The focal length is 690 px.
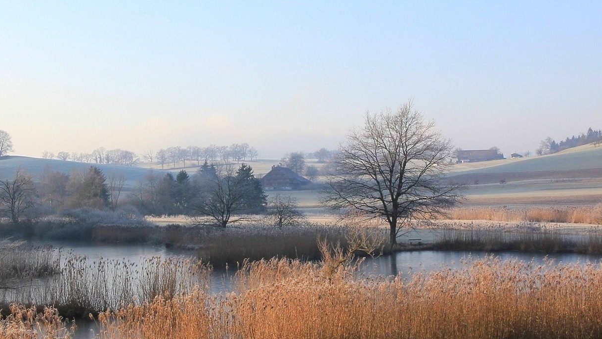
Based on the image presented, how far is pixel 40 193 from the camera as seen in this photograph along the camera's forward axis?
6776 centimetres

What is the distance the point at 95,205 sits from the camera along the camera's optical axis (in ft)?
175

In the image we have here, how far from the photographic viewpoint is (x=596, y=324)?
10.8m

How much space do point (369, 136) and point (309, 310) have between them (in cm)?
2325

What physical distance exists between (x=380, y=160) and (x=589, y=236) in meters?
9.23

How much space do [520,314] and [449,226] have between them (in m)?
26.3

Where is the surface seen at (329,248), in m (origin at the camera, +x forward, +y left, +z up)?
(26.45, -1.10, -3.04)

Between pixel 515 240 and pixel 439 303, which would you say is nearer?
pixel 439 303

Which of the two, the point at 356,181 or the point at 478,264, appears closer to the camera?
the point at 478,264

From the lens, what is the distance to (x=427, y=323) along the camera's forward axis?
10137 mm

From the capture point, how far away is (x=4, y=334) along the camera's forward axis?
5709 millimetres

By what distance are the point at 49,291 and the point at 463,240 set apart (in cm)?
1987

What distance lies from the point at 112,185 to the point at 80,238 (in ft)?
131

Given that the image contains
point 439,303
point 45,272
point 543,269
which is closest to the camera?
point 439,303

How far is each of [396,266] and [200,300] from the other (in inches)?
707

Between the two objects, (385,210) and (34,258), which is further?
(385,210)

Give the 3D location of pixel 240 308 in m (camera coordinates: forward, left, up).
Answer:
(9.44, 0.84, -1.92)

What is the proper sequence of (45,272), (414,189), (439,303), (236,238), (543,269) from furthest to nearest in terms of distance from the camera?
(414,189)
(236,238)
(45,272)
(543,269)
(439,303)

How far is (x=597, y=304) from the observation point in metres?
10.8

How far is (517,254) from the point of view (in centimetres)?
2800

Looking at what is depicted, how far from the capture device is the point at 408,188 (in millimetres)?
30559

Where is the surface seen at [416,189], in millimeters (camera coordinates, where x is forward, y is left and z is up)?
(33819, -5556, -1003)

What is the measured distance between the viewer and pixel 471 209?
160ft
